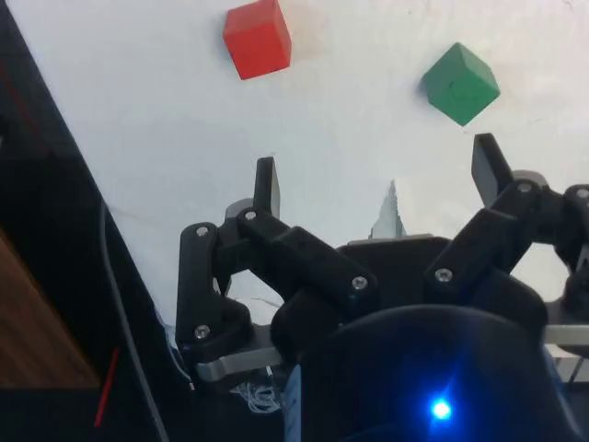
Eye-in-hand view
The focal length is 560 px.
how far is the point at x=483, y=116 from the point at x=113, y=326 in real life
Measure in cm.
94.6 cm.

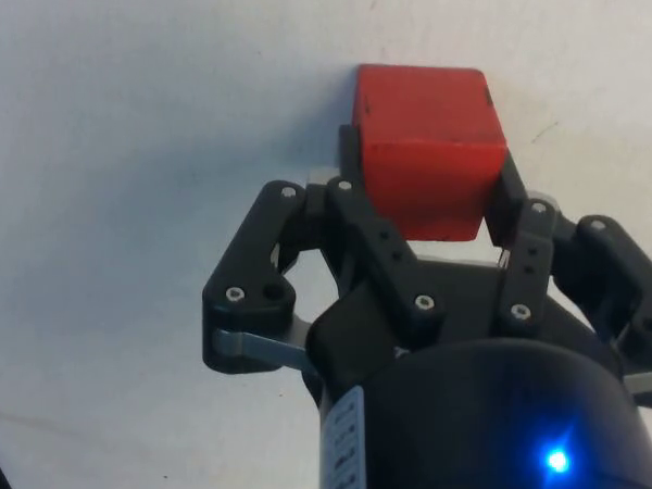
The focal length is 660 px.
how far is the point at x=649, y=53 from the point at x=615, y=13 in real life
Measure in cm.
2.6 cm.

